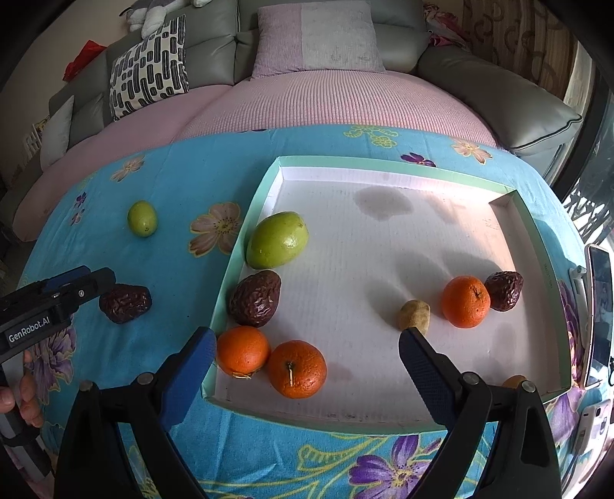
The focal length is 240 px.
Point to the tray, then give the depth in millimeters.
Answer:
(384, 163), 219 millimeters

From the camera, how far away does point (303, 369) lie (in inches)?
4.85

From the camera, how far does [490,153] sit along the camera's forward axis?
0.927 feet

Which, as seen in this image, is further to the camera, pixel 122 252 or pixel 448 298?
pixel 122 252

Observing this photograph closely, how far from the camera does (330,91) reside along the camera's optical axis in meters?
0.401

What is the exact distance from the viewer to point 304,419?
0.424 feet

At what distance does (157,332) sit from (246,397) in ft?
0.317

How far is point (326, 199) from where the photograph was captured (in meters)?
0.229

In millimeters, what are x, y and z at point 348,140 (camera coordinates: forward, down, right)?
(293, -173, 59)

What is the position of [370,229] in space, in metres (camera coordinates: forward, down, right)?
(0.205, -0.031, 0.059)

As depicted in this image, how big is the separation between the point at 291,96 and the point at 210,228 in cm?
36.9

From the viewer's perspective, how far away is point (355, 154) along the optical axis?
0.272 m

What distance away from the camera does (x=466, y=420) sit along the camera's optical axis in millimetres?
44

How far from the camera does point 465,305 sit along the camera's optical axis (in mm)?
131

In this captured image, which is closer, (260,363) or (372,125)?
(260,363)

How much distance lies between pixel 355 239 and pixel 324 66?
0.636 metres

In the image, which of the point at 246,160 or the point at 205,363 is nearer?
the point at 205,363

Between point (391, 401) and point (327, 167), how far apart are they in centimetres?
22.2
